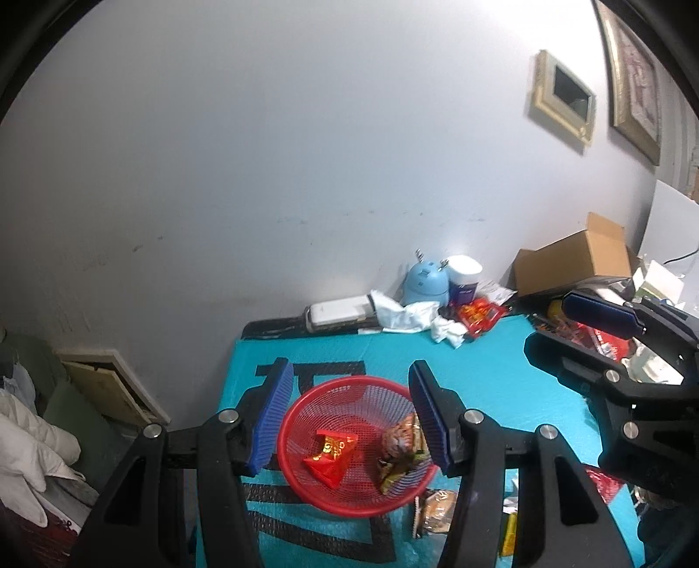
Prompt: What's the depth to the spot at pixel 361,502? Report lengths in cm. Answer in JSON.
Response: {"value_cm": 23.3}

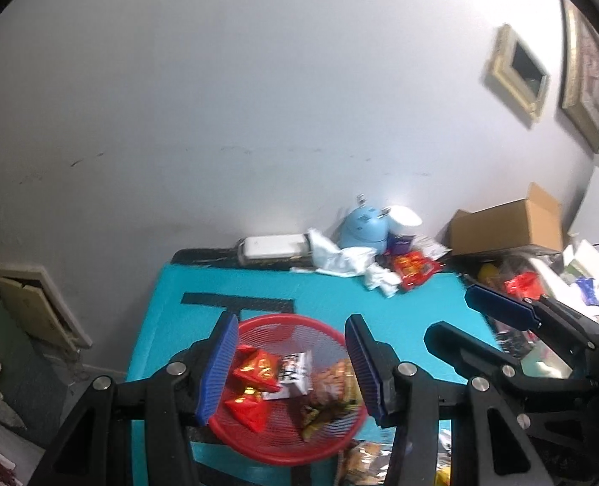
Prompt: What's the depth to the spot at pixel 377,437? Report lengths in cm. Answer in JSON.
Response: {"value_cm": 23.7}

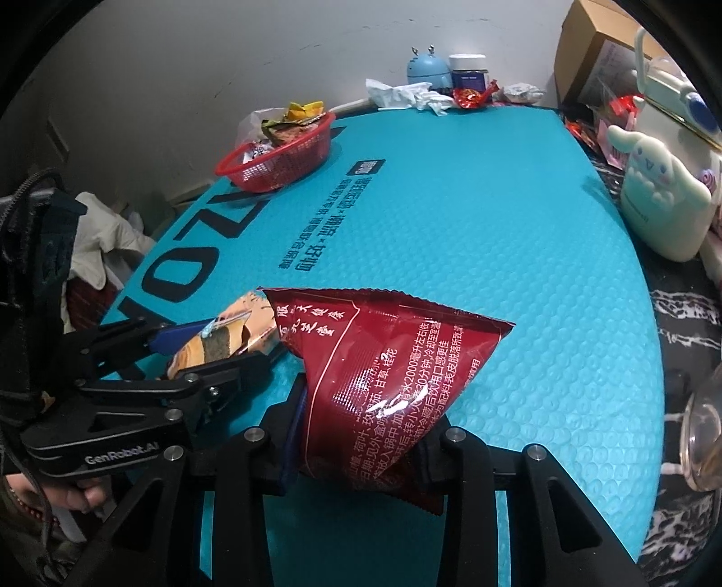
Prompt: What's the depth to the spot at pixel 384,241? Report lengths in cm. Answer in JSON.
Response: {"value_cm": 20.4}

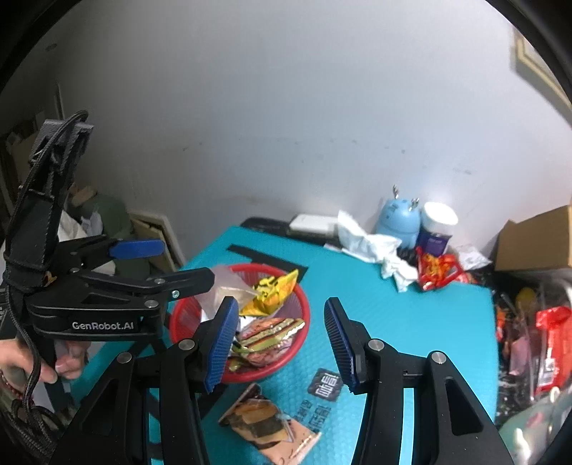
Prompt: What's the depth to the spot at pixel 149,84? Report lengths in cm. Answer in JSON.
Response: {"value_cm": 45.7}

